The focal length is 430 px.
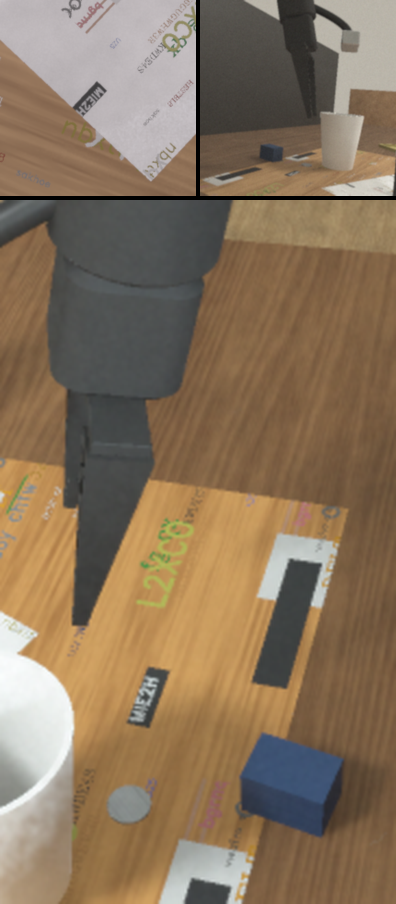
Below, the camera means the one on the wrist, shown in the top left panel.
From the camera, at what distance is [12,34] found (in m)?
0.227

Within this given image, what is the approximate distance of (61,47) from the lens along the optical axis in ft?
0.754

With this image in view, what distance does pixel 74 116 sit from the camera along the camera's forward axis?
22.8cm

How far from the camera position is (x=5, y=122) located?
0.729 feet
